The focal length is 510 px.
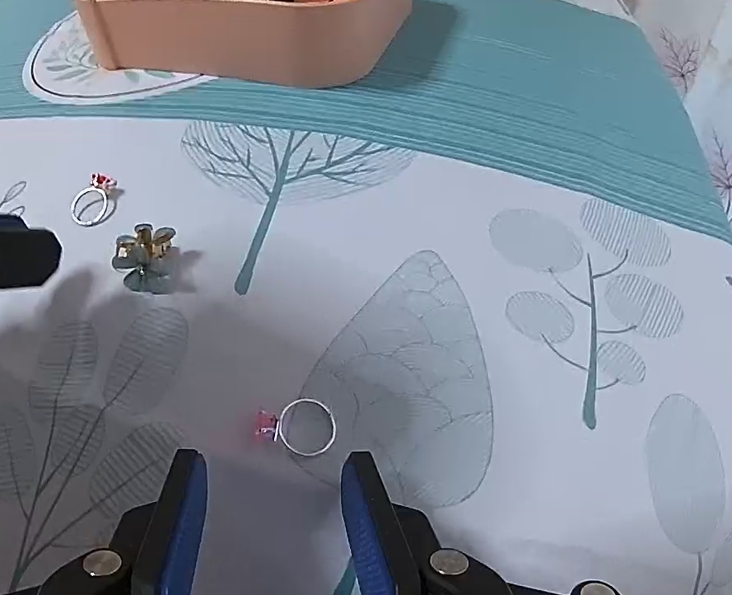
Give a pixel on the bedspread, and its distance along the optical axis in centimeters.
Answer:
(538, 521), 13.1 centimeters

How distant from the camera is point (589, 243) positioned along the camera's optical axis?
0.619ft

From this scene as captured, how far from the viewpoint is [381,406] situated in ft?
0.486

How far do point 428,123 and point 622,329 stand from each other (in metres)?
0.121

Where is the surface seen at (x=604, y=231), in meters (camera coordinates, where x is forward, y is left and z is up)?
(0.193, -0.100, 0.028)

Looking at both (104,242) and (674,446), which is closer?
(674,446)

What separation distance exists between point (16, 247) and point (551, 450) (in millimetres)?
168

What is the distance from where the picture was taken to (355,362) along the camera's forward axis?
155 mm

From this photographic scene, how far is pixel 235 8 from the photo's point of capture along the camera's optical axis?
200 millimetres

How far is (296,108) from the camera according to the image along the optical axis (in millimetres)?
223

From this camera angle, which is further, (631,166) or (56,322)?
(631,166)

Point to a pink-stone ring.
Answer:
[304,426]

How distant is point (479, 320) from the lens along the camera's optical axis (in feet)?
0.545

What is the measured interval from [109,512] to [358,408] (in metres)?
0.080

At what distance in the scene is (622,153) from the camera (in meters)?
0.223

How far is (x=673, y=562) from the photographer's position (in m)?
0.124

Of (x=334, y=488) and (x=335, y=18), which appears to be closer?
(x=334, y=488)

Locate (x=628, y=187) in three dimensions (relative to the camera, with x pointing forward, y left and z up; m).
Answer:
(0.210, -0.123, 0.052)

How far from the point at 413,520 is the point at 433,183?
14.0cm
